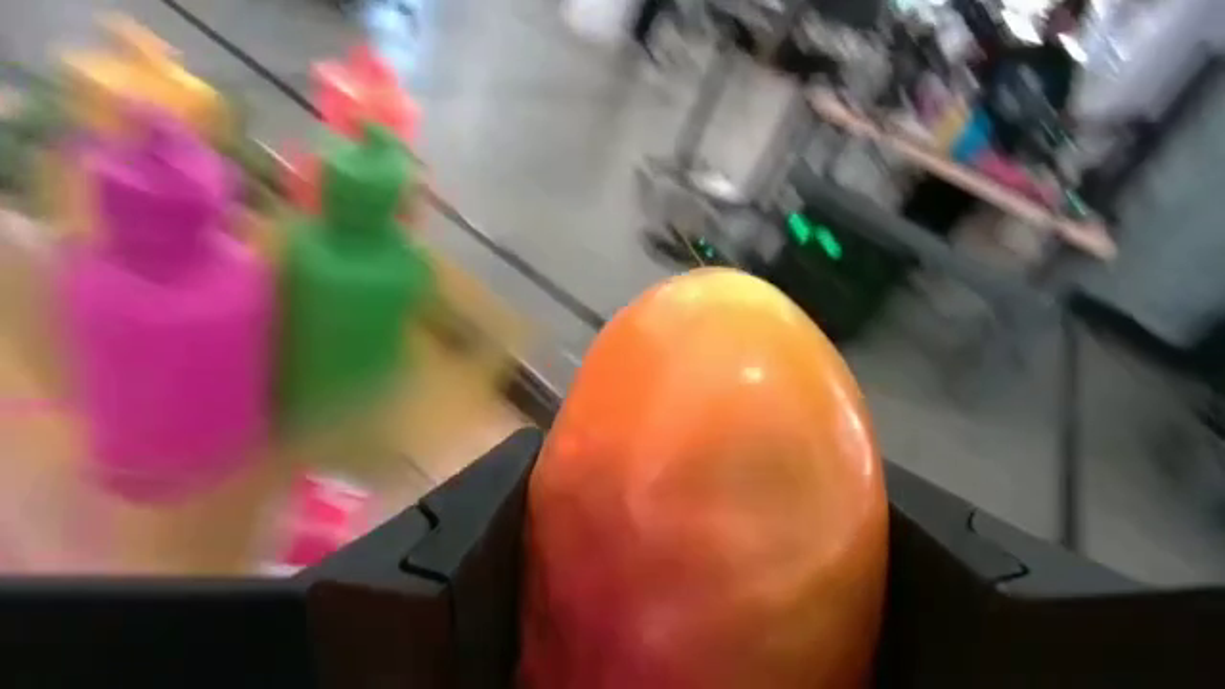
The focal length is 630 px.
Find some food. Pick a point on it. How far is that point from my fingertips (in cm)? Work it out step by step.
Where the fingertips would meet: at (673, 453), depth ≈ 10.9 cm
Food: at (709, 536), depth ≈ 6.8 cm
Ahead = object depth - fingertip depth = 6.8 - 10.9 = -4.1 cm
Right of the fingertips ≈ 0.0 cm
Down from the fingertips ≈ 0.2 cm
Total distance = sqrt(ahead^2 + right^2 + down^2) = sqrt((-4.1)^2 + 0.0^2 + 0.2^2) = 4.1 cm
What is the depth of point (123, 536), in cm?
24.8
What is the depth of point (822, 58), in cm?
291.4
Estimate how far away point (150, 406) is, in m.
0.246
